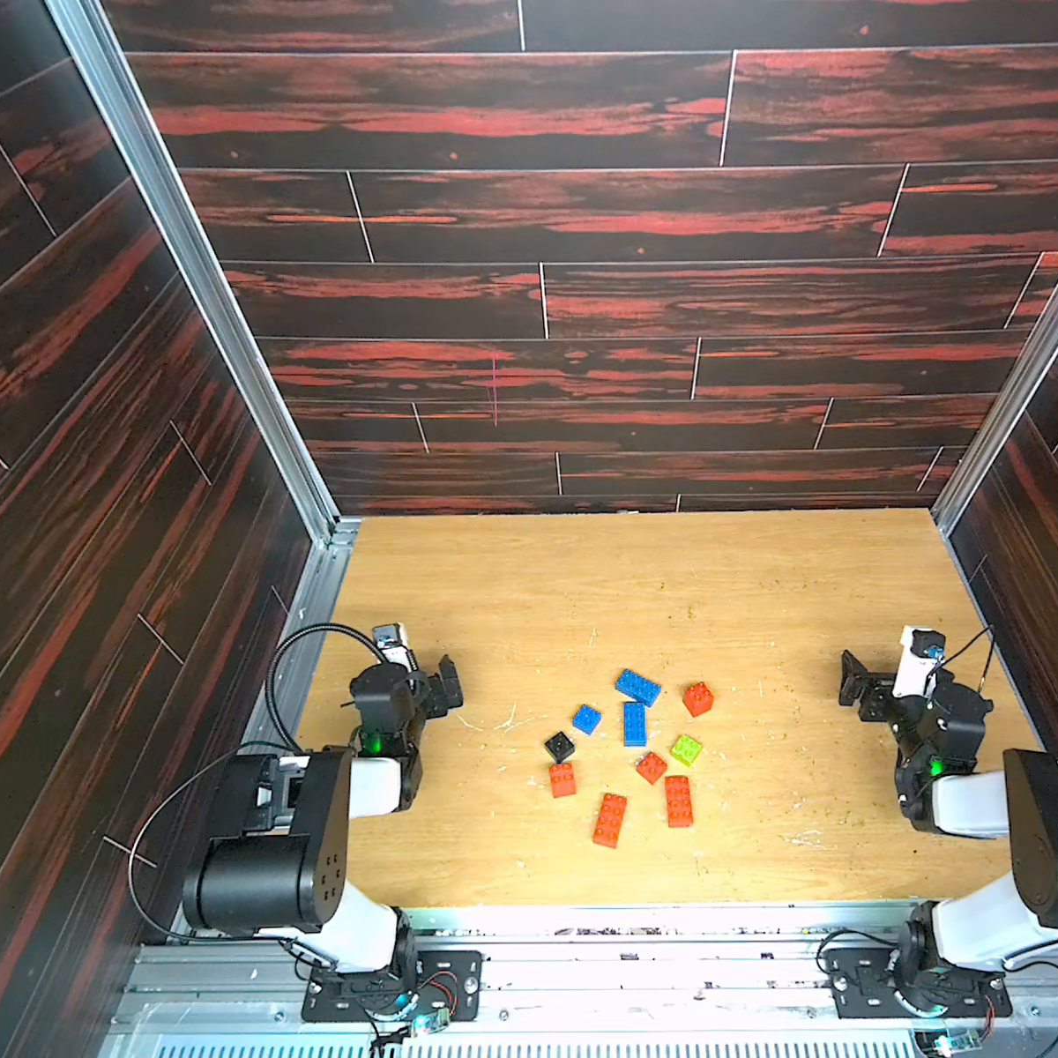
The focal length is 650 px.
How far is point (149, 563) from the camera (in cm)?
79.7
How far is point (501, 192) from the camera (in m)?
0.798
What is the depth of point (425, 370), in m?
0.994
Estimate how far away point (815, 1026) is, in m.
0.732
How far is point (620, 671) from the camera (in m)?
1.011
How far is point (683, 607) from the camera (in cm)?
110.4
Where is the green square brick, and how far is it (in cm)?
(685, 748), 92.6 cm
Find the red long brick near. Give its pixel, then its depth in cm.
(606, 831), 85.3 cm
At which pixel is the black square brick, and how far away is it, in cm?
(559, 745), 92.4 cm
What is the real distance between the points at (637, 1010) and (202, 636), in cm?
74.4
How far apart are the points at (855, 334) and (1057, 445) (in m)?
0.336
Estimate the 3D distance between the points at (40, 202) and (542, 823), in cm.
87.8
